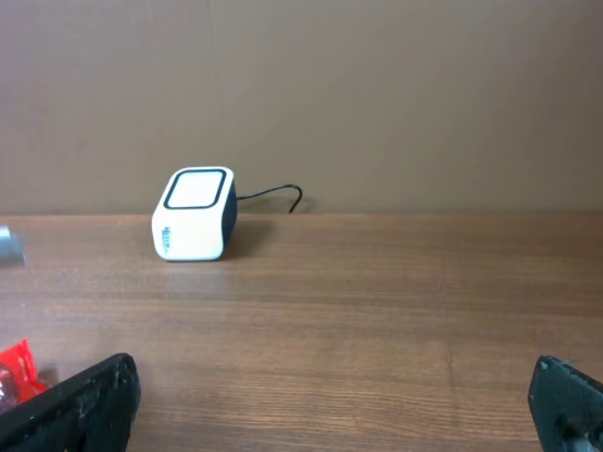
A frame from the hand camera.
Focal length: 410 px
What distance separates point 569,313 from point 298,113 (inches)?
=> 16.7 in
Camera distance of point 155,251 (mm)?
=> 567 mm
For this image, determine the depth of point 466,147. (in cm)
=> 57.2 cm
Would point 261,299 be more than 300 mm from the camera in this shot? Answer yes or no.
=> yes
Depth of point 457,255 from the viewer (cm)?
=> 49.4 cm
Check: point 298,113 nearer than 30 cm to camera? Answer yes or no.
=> no
